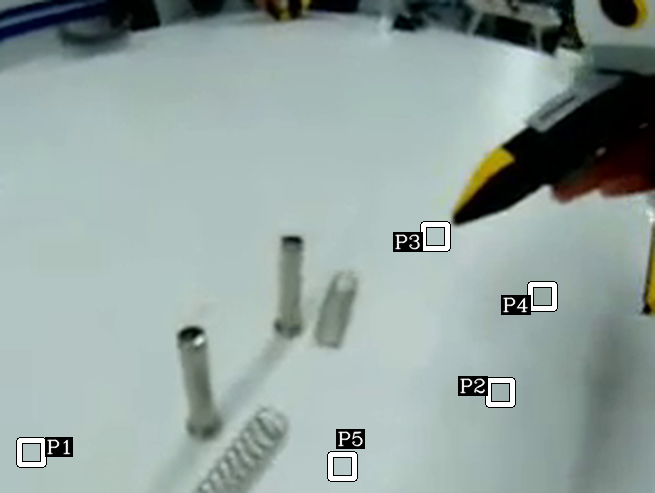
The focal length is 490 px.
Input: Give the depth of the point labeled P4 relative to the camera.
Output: 0.316 metres
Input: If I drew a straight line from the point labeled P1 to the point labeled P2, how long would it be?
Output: 0.236 metres
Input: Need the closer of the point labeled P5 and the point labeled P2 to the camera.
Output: the point labeled P5
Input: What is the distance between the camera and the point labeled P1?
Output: 0.181 metres
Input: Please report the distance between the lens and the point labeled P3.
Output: 0.369 metres
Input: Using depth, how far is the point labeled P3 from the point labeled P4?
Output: 0.094 metres
